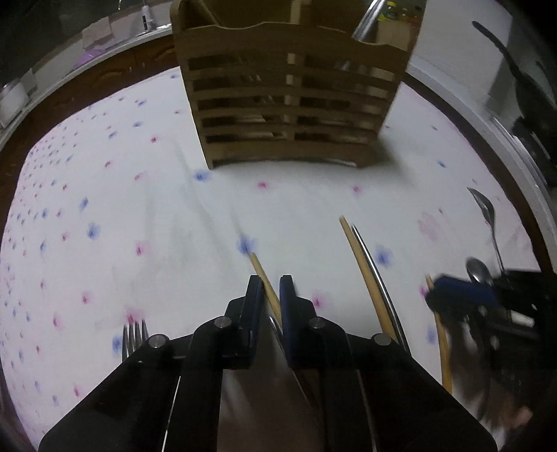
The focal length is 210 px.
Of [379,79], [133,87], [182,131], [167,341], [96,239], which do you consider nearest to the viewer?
[167,341]

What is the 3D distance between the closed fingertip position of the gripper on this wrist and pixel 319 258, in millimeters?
37

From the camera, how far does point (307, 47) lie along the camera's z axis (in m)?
0.088

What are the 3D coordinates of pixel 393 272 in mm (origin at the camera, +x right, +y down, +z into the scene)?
(88, 31, 131)

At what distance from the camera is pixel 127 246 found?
0.134 metres

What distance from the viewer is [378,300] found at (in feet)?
0.398

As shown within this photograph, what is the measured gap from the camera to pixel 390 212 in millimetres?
155

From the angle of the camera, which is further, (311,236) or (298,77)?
(311,236)

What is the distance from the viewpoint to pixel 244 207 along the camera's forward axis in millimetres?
152

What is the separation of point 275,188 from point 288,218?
28 millimetres

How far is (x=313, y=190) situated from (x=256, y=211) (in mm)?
47

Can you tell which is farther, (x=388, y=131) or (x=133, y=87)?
(x=133, y=87)

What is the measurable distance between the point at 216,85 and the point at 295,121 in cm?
6.0

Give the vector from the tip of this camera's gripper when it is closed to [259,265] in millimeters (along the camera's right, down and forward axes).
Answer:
(-5, -12, 2)

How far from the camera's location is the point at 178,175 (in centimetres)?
16.6

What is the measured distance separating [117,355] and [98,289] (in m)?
0.050

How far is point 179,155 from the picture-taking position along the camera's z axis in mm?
178

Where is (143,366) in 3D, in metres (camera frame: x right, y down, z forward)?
(-0.039, 0.044, 0.049)

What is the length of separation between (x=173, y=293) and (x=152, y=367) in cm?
7.4

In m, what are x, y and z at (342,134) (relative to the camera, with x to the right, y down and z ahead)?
(0.057, -0.073, 0.148)

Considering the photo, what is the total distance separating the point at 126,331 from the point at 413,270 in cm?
20.4

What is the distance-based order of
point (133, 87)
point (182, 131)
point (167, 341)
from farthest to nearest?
point (133, 87)
point (182, 131)
point (167, 341)

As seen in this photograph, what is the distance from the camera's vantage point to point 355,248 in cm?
13.9

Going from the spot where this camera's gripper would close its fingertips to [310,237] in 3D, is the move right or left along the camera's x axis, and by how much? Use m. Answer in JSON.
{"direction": "right", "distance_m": 0.029}

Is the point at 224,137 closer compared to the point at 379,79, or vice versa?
the point at 379,79

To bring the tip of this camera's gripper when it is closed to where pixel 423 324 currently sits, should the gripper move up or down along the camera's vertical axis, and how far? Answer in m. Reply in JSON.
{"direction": "down", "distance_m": 0.034}

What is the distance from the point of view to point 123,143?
19.1cm
